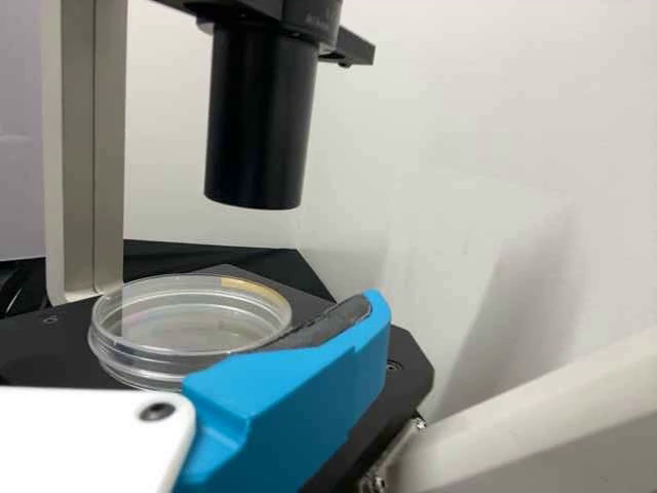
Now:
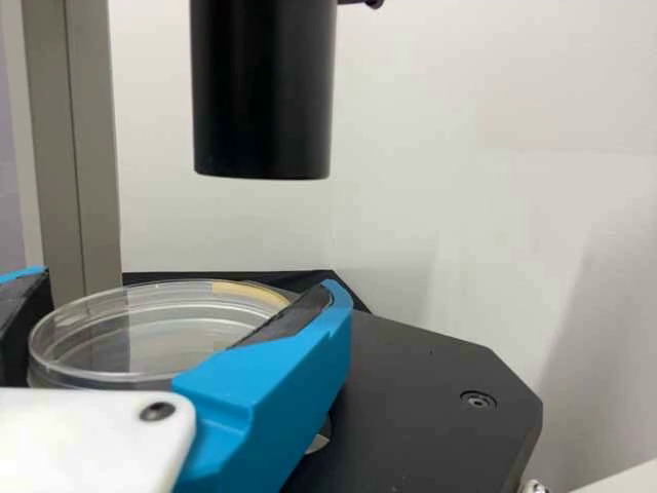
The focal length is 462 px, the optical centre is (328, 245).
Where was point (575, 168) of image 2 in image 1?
[487, 221]
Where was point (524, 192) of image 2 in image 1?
[451, 238]
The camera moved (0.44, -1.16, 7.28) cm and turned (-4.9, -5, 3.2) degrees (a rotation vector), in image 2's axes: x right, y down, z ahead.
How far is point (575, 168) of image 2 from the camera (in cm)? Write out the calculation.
In image 1: (487, 221)
Lens distortion: small
Corrected for the turn = (487, 221) rotated by (4.9, 5, -3.2) degrees = (533, 169)
Parallax in x = 533 − 575 = -42 px
Pixels from centre = 533 − 328 = 205 px
Depth = (focal length × move right − pixels from centre × move ahead) ÷ parallax = (462 × 0.44 − 205 × 7.28) ÷ (-42) = (203.28 − 1492.4) ÷ (-42) = -1289.12 ÷ (-42) = 30.7 cm
